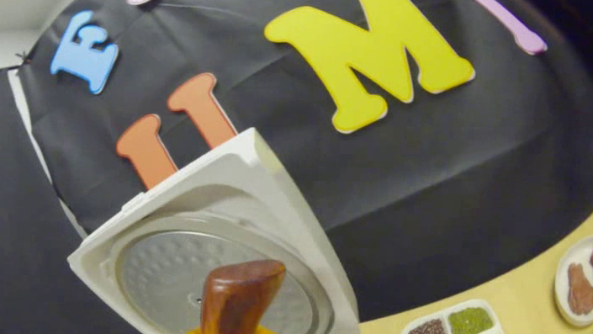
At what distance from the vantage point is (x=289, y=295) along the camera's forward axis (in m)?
0.149

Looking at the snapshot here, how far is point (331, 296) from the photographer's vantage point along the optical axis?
0.460 feet

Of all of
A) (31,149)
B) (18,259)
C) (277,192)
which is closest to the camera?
(277,192)

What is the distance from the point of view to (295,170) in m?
0.514

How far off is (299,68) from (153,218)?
1.456 feet

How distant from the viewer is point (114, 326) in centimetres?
48.4

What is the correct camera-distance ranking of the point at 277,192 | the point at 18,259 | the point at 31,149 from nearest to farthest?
the point at 277,192, the point at 18,259, the point at 31,149

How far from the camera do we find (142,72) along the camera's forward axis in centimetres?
52.0

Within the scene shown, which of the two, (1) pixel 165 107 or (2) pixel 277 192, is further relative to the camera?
(1) pixel 165 107

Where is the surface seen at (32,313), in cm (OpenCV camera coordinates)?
(-80.4, 48.7, 39.8)

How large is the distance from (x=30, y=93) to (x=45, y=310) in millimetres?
845

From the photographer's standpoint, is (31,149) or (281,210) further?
(31,149)

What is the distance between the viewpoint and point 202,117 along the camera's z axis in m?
0.514

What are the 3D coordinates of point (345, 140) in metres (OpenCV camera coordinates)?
(0.094, -0.059, 0.504)

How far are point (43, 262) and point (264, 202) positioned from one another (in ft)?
2.462

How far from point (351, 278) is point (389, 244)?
4.69 inches

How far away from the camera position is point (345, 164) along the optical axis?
508 mm

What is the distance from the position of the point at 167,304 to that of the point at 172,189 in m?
0.118

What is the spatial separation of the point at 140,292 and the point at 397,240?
481mm

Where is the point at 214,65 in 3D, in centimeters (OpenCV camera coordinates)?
(-15.1, -24.6, 50.4)

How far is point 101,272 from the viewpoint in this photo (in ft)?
0.528

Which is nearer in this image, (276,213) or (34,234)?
(276,213)

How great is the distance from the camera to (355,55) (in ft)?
1.576
